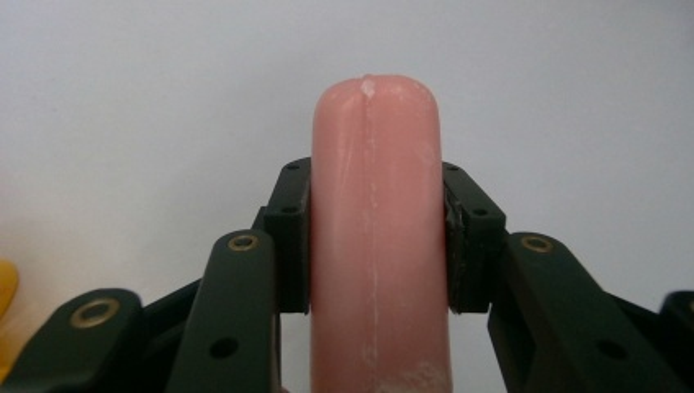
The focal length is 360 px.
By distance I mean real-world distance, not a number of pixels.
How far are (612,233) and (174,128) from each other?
249 mm

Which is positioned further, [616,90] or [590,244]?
[616,90]

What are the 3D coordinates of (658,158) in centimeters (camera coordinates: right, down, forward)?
(17.8, -2.2, 20.1)

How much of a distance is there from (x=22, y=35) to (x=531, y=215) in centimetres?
32.9

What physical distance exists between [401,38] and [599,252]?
168mm

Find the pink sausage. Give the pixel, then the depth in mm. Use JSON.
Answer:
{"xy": [377, 238], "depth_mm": 69}

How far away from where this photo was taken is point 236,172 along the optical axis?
0.196m

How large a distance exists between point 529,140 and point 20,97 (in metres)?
0.302

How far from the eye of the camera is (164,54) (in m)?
0.223

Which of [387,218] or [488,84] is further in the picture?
[488,84]

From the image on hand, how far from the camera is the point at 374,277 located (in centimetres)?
6.8

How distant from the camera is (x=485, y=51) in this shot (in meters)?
0.223

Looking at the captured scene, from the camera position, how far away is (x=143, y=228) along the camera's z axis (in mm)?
185

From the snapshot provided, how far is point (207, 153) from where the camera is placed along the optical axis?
0.200 m

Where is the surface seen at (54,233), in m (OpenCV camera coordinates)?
(-0.153, 0.019, 0.184)

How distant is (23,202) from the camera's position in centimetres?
18.9

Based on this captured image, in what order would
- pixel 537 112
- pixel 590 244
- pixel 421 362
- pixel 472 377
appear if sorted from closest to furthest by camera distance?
pixel 421 362 < pixel 472 377 < pixel 590 244 < pixel 537 112

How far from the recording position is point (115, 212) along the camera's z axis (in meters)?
0.188
